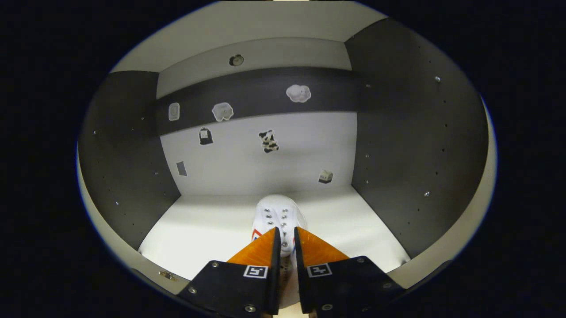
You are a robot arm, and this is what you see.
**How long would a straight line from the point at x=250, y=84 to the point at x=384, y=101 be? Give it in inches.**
10.1

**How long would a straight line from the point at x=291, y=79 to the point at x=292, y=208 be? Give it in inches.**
11.2

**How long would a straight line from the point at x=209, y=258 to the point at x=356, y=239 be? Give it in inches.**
10.1

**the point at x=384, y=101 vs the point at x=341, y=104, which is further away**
point at x=341, y=104

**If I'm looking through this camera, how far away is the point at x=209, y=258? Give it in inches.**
6.4

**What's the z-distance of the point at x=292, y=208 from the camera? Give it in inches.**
9.3

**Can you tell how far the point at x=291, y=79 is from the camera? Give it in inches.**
9.6

